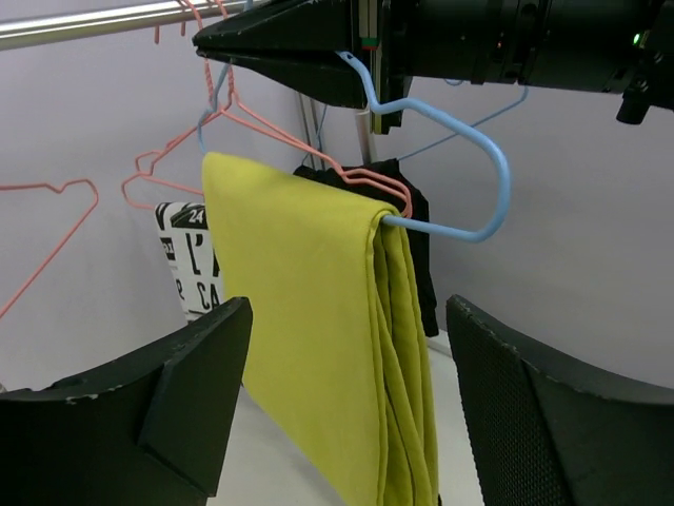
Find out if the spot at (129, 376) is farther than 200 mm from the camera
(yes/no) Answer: no
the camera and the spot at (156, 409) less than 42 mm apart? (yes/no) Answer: no
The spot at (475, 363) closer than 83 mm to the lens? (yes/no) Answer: no
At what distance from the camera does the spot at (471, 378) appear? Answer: 119 mm
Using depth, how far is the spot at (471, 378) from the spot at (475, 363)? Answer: 8 mm
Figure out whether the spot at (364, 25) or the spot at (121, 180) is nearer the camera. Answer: the spot at (364, 25)
